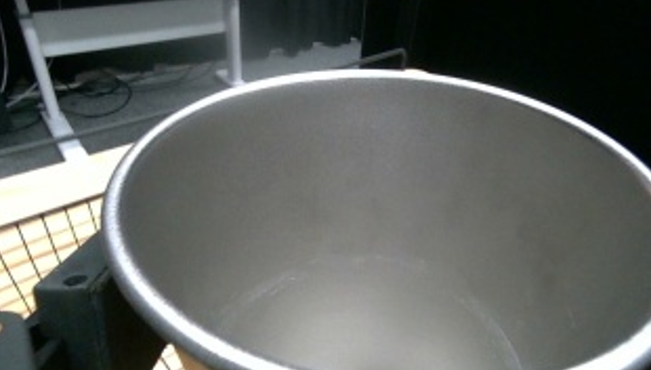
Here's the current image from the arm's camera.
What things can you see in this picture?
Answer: A metal container, black gripper part, wire grid, white-legged furniture, cables
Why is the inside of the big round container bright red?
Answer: It isn't red; the inside of the container is a dull metallic grey.
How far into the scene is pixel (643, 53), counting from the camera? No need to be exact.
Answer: About 1.00 m.
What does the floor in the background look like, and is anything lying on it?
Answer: The floor is dark grey, with some black cables lying on it near the white legs.
